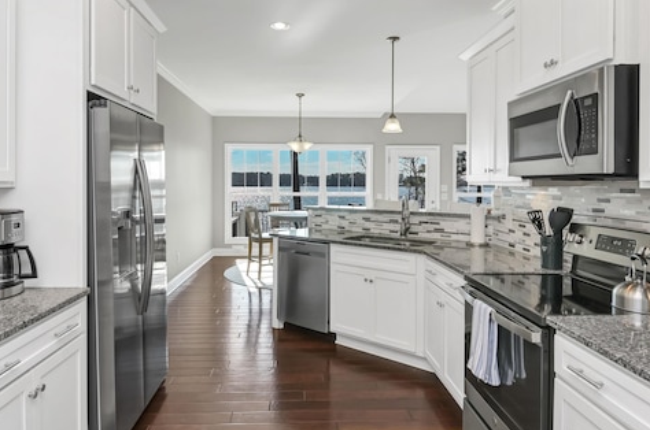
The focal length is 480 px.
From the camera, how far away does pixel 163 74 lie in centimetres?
553

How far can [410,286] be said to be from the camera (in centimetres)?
351

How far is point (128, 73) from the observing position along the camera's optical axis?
258 cm

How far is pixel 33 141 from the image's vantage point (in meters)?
2.15

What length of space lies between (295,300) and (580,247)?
2549mm

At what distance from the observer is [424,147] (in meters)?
9.10

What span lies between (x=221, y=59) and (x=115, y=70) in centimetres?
285

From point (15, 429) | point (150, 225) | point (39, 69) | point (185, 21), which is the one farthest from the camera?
point (185, 21)

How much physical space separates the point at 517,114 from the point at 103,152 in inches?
80.5

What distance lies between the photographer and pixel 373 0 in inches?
138

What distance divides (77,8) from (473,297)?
2255mm

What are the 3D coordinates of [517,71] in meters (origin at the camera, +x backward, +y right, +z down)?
(-2.52, 1.00, -0.74)

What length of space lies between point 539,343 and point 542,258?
3.36 feet

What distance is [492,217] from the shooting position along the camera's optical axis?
145 inches

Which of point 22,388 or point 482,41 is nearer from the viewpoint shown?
point 22,388

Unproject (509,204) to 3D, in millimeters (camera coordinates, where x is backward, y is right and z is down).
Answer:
(-3500, 1315, -77)

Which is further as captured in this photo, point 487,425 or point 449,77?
point 449,77

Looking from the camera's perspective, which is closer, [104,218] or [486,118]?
[104,218]

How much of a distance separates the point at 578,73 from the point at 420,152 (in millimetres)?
7182

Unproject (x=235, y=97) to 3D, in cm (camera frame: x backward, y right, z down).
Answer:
(-750, -141, -184)

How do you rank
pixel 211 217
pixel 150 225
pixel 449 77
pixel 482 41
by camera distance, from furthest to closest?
pixel 211 217 → pixel 449 77 → pixel 482 41 → pixel 150 225

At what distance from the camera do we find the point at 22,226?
2.04 m

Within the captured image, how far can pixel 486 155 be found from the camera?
3295 millimetres
